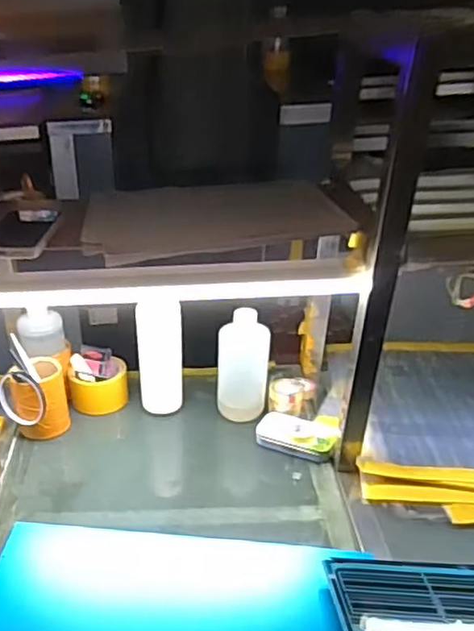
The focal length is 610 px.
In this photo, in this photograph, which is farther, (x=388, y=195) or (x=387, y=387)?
(x=387, y=387)

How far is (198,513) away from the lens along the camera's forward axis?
0.758 meters

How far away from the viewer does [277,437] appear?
2.864 ft

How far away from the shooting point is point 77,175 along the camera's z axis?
1.648 m

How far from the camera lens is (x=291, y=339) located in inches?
43.12

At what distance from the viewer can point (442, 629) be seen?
1.934ft

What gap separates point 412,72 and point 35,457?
25.34 inches

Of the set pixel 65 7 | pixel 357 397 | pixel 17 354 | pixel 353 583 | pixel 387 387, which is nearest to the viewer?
pixel 353 583

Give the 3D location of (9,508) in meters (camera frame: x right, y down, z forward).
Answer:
(-0.300, 0.254, 0.734)

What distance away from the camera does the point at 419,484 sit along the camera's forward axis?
809 mm

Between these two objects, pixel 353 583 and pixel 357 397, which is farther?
pixel 357 397

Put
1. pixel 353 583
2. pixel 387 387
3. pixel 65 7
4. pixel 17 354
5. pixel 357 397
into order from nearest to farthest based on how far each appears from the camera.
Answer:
pixel 353 583 < pixel 357 397 < pixel 17 354 < pixel 387 387 < pixel 65 7

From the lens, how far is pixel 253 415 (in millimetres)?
932

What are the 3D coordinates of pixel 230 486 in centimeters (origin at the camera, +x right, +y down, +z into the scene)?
(-1.0, 28.2, 96.4)

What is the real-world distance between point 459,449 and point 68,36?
182.1 centimetres

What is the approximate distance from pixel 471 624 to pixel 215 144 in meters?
2.442

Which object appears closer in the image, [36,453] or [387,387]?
[36,453]

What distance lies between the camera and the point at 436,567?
67.2 cm

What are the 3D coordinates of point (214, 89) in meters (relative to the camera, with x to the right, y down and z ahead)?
(-0.124, -0.863, 2.769)

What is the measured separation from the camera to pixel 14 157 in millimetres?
2101

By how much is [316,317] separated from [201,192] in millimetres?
729

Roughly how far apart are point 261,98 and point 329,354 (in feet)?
4.733

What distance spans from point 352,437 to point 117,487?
404 mm
